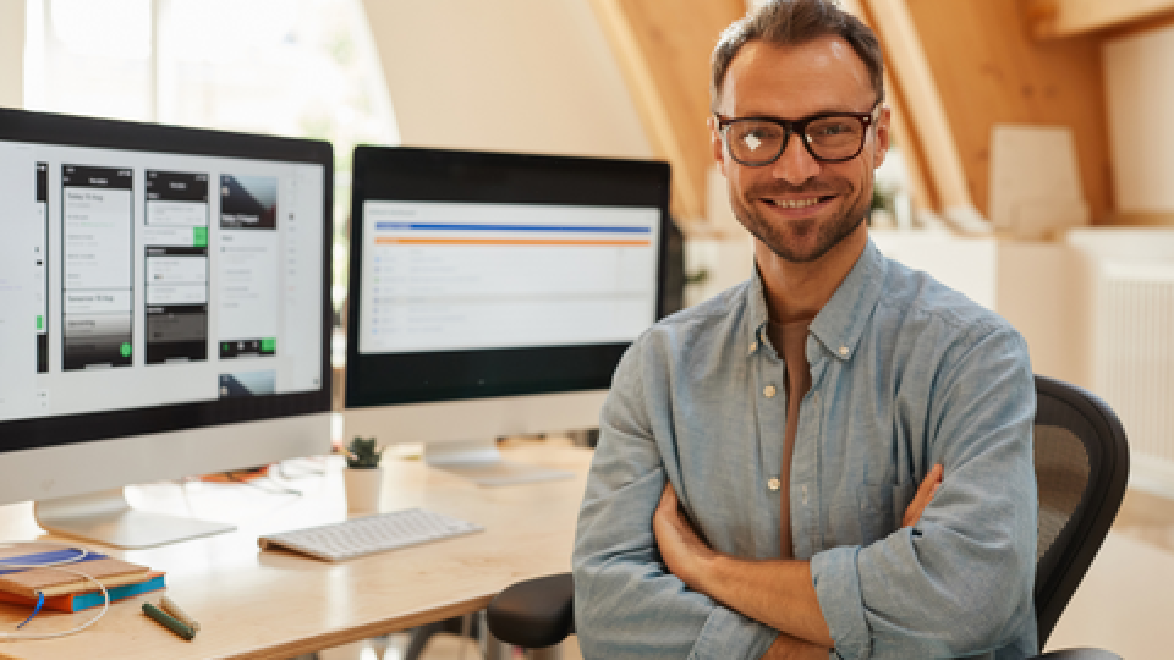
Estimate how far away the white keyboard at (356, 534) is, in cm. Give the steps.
Edges: (258, 540), (480, 527)
Real span parallel to the image plane ≈ 32.1 cm
Span in pixels = √((480 − 258)² + (540 − 527)²) = 222 px
Focal length ≈ 1080 px
Depth = focal length × real span / span in pixels = 1080 × 32.1 / 222 = 156.2 cm
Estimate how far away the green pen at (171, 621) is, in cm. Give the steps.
Edges: (142, 605), (193, 637)
Real span parallel to the image plane ≈ 6.7 cm
Span in pixels = √((193 − 142)² + (637 − 605)²) = 60 px
Depth = focal length × real span / span in pixels = 1080 × 6.7 / 60 = 120.6 cm
